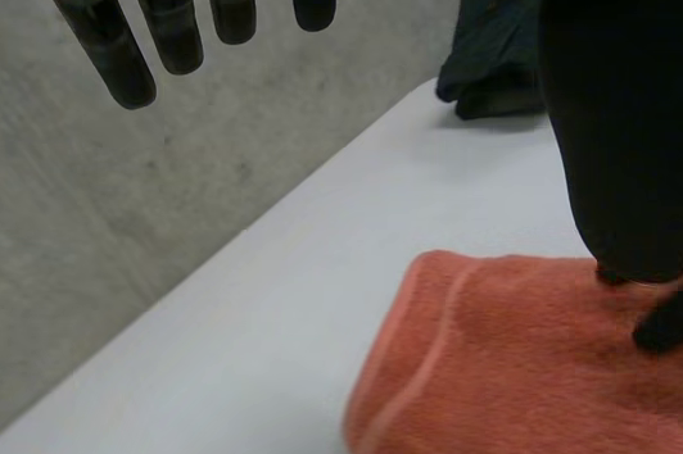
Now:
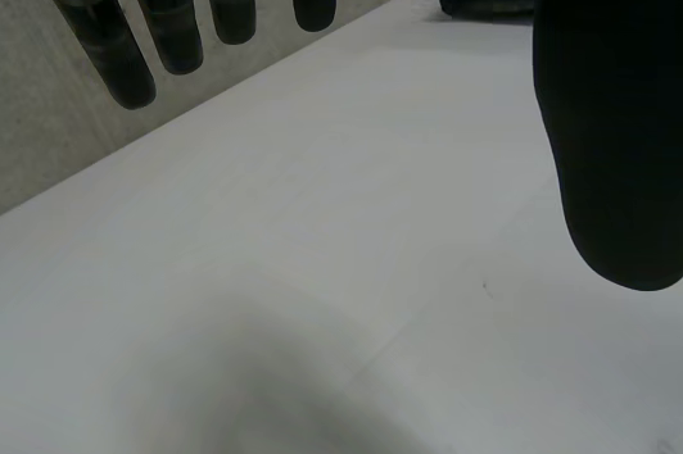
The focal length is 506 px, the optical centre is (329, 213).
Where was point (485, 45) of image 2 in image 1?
[517, 144]
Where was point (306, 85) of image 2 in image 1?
[338, 207]
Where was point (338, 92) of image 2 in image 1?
[374, 214]
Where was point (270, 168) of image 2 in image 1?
[321, 317]
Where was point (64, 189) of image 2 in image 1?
[111, 353]
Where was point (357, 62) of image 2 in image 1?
[386, 174]
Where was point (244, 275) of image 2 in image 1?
out of view
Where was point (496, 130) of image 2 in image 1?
[558, 251]
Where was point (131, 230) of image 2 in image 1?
[187, 407]
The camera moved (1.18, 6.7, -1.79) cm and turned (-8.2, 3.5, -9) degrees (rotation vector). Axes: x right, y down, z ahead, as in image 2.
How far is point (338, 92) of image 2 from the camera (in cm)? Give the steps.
Match in image 1: (374, 214)
Lens distortion: small
Corrected for the turn = (374, 214) rotated by (8.2, -3.5, 9) degrees = (348, 146)
Disparity in y = 146 − 92 = 54 px
Pixels from centre = 146 − 213 = -67 px
Depth = (focal length × move down − pixels from centre × move ahead) / disparity = (506 × 6.7 − (-67) × (-1.79)) / 54 = (3390.2 − 119.93) / 54 = 3270.27 / 54 = 60.6 cm
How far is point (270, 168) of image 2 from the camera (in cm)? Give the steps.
Match in image 1: (321, 317)
Lens distortion: small
Corrected for the turn = (321, 317) rotated by (8.2, -3.5, 9) degrees = (280, 239)
Disparity in y = 239 − 168 = 71 px
Pixels from centre = 239 − 213 = 26 px
Depth = (focal length × move down − pixels from centre × move ahead) / disparity = (506 × 6.7 − 26 × (-1.79)) / 71 = (3390.2 − (-46.54)) / 71 = 3436.74 / 71 = 48.4 cm
